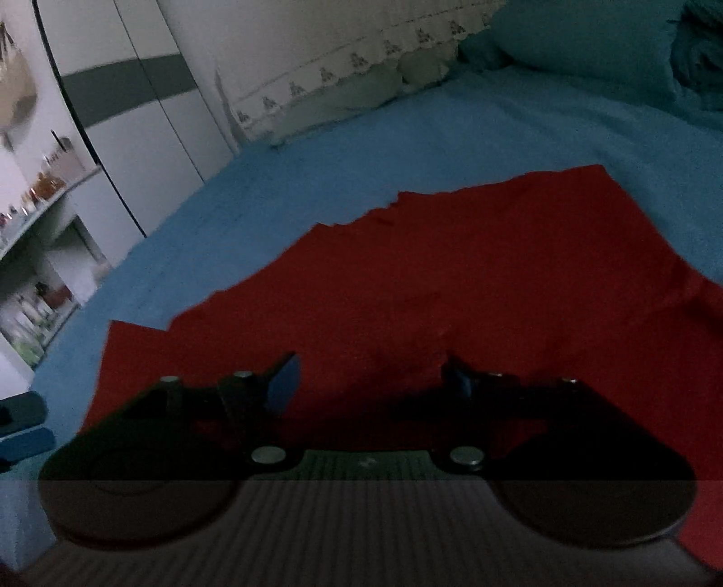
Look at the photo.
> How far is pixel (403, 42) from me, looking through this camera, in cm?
122.1 centimeters
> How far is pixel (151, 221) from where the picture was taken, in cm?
106.5 centimeters
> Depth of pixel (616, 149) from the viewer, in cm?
25.0 centimeters
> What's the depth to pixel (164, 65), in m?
1.241 meters
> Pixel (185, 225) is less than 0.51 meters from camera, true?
Nope
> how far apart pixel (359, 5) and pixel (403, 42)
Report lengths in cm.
29.4 centimeters
